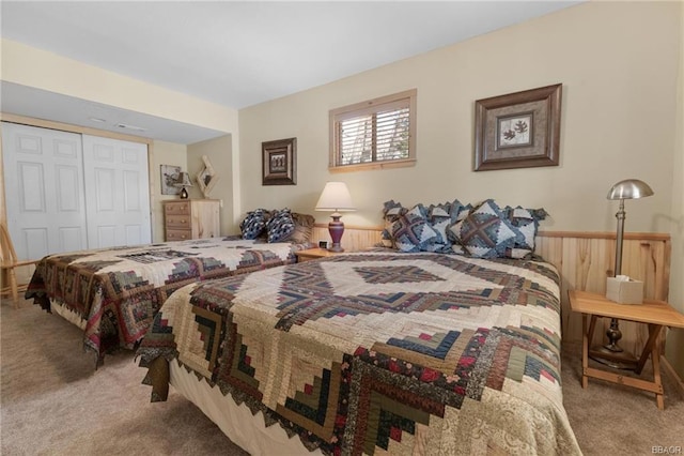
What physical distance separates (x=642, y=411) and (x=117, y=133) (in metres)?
5.83

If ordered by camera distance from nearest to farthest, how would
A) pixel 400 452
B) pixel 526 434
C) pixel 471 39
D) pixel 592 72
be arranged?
1. pixel 526 434
2. pixel 400 452
3. pixel 592 72
4. pixel 471 39

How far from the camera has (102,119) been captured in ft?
11.5

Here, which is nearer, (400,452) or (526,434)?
(526,434)

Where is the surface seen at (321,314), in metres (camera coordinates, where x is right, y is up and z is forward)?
(-0.07, -0.30, 1.01)

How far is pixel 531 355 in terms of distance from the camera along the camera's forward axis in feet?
2.41

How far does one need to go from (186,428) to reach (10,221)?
12.7ft

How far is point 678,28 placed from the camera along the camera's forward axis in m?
1.80

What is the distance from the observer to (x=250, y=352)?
1.05 meters

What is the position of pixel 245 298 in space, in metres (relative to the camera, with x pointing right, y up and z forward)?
(-0.39, -0.28, 1.19)

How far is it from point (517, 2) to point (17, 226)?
18.0ft

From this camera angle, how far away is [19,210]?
3484 millimetres

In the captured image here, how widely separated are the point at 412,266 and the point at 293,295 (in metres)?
0.91

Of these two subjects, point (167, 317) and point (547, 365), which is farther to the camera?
point (167, 317)

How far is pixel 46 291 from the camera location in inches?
95.9

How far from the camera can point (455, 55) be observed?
2.55 meters

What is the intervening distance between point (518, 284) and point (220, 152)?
4296 millimetres

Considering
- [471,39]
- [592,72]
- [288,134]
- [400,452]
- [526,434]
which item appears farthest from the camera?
[288,134]

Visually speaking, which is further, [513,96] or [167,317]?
[513,96]

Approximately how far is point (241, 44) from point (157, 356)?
2.51m

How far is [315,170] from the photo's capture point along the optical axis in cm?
351

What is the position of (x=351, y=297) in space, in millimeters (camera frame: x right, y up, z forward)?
(37, -279, 1194)

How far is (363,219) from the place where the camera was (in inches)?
125
